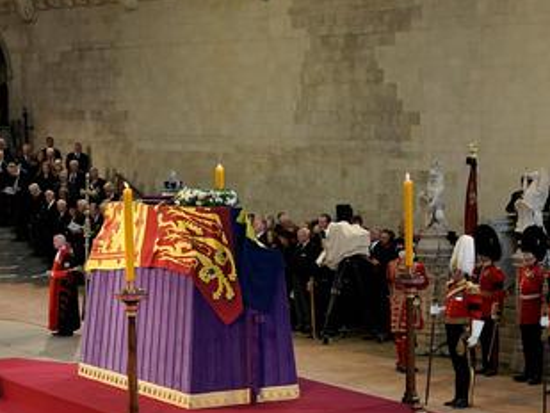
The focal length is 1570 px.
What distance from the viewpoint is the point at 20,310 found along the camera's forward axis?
22.1 metres

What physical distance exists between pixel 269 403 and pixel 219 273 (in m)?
1.06

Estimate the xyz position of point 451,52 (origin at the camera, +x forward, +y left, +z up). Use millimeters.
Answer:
(21018, -2317, 2028)

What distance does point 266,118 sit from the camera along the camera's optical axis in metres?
24.3

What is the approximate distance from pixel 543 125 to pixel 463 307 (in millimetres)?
4708

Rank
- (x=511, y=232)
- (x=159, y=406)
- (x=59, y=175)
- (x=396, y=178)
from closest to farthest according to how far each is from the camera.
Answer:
(x=159, y=406), (x=511, y=232), (x=396, y=178), (x=59, y=175)

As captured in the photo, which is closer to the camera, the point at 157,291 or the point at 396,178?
the point at 157,291

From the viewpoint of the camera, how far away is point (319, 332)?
2029 centimetres

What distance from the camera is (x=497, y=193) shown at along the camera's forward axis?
20308mm

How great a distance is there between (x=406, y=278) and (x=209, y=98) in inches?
575

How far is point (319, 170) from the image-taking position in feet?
76.3

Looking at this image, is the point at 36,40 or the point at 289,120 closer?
the point at 289,120

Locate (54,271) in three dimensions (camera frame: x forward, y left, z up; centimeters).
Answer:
(1977, 279, -82)

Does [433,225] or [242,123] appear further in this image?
[242,123]

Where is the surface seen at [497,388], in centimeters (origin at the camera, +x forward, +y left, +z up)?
(1644, -230, -189)

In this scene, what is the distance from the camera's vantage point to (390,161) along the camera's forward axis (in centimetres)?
2197

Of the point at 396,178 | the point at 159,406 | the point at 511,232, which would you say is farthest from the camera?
the point at 396,178

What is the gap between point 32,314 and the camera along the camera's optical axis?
21.8m

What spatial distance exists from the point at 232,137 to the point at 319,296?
5710 millimetres

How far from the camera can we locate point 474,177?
747 inches

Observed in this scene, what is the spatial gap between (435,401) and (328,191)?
7.73 metres

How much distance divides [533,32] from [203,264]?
9.40 m

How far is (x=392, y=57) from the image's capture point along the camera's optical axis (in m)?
22.0
